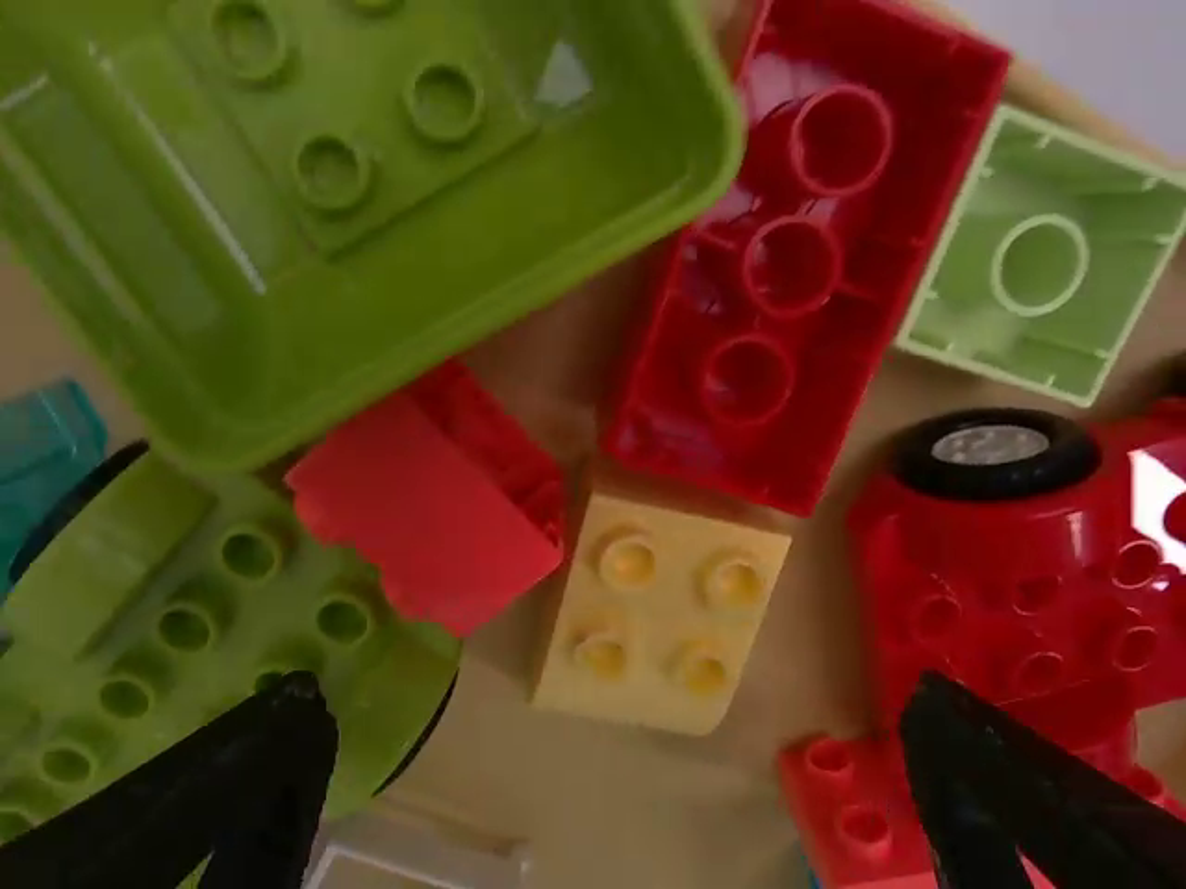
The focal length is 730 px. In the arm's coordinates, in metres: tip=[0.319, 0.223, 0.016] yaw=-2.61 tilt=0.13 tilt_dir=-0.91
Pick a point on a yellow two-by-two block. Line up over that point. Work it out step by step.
Yellow two-by-two block: at (660, 615)
Going straight down, the gripper lands at: (614, 617)
Error right in the image ≈ 0.007 m
Error up in the image ≈ 0.000 m
Image right, in the arm's axes = (cos(yaw), sin(yaw)) = (cos(-2.61), sin(-2.61)) = (-0.862, -0.507)
Image up, in the arm's axes = (-sin(yaw), cos(yaw)) = (0.507, -0.862)
Move = error right × image right + error up × image up = 0.007 × (-0.862, -0.507) + 0.000 × (0.507, -0.862) = (-0.006, -0.004) m
New position = tip + move = (0.319, 0.223) + (-0.006, -0.004) = (0.313, 0.219) m
Length of the move = √((-0.006)² + (-0.004)²) = 0.007 m
Lined up before moving (within 0.02 m)? 0.007 < 0.02, so yes
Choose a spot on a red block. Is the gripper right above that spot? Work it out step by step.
Red block: at (779, 280)
Going straight down, the gripper lands at: (614, 617)
Error right in the image ≈ 0.022 m
Error up in the image ≈ 0.053 m
Image right, in the arm's axes = (cos(yaw), sin(yaw)) = (cos(-2.61), sin(-2.61)) = (-0.862, -0.507)
Image up, in the arm's axes = (-sin(yaw), cos(yaw)) = (0.507, -0.862)
Move = error right × image right + error up × image up = 0.022 × (-0.862, -0.507) + 0.053 × (0.507, -0.862) = (0.008, -0.057) m
New position = tip + move = (0.319, 0.223) + (0.008, -0.057) = (0.327, 0.166) m
Length of the move = √(0.008² + (-0.057)²) = 0.058 m
Lined up (within 0.02 m)? 0.058 ≥ 0.02, so no
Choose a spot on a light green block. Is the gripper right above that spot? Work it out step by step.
Light green block: at (1038, 260)
Going straight down, the gripper lands at: (614, 617)
Error right in the image ≈ 0.059 m
Error up in the image ≈ 0.056 m
Image right, in the arm's axes = (cos(yaw), sin(yaw)) = (cos(-2.61), sin(-2.61)) = (-0.862, -0.507)
Image up, in the arm's axes = (-sin(yaw), cos(yaw)) = (0.507, -0.862)
Move = error right × image right + error up × image up = 0.059 × (-0.862, -0.507) + 0.056 × (0.507, -0.862) = (-0.022, -0.078) m
New position = tip + move = (0.319, 0.223) + (-0.022, -0.078) = (0.297, 0.145) m
Length of the move = √((-0.022)² + (-0.078)²) = 0.081 m
Lined up (within 0.02 m)? 0.081 ≥ 0.02, so no
